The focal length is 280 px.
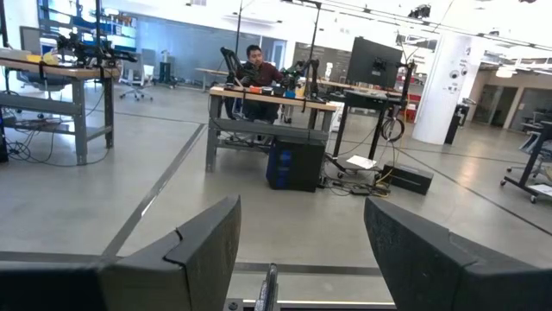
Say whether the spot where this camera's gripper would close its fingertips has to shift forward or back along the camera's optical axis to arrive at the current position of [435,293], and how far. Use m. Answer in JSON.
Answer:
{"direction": "back", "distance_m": 0.043}

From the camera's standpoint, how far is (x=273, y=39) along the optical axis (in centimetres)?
383.7

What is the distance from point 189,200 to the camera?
1.445 metres

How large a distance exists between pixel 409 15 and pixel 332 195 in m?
3.259

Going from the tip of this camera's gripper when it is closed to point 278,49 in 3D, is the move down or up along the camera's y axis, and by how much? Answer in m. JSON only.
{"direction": "up", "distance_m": 1.520}

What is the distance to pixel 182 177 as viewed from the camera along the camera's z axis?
1.641 m

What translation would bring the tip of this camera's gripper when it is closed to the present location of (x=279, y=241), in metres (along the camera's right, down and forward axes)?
(-0.008, 0.346, 1.110)

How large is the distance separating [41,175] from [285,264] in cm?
134.7

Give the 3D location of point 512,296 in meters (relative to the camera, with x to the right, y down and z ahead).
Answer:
(0.040, 0.024, 0.047)

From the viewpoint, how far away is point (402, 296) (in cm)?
8.1

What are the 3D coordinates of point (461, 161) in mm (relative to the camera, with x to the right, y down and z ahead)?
(1878, 33, 2836)

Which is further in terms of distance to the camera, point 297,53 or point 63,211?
point 297,53

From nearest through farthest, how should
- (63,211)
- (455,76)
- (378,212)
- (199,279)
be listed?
(199,279), (378,212), (63,211), (455,76)

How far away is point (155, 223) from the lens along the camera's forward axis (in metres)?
1.235

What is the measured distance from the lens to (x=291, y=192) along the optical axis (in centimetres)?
168.8

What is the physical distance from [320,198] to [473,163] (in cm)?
210.7

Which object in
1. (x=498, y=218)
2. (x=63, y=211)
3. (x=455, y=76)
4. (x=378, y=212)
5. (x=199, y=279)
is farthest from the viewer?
(x=455, y=76)

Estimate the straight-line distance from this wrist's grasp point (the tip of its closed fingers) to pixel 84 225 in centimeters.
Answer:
133.3

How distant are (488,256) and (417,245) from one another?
0.049 ft

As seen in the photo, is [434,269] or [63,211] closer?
[434,269]

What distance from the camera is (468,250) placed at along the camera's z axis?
65mm

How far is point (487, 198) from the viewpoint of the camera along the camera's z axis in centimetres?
212.4

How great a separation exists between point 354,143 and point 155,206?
198.0cm

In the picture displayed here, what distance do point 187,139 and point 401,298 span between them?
2.230 meters

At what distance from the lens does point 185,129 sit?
2.374 meters

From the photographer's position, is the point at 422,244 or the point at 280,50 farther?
the point at 280,50

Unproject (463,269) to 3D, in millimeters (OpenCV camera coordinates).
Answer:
(39, 23, 58)
